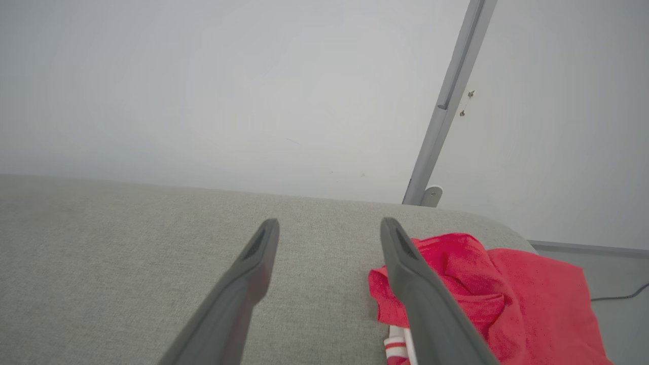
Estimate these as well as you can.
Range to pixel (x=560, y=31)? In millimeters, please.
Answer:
420 millimeters.
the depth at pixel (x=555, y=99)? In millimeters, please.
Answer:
488 millimeters.
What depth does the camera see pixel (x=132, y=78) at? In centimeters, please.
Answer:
42.7 centimeters.
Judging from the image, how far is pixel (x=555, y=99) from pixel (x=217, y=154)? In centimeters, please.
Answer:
69.6 centimeters.
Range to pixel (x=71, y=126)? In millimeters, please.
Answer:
473 millimeters.
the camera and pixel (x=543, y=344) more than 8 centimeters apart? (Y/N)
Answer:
Y.
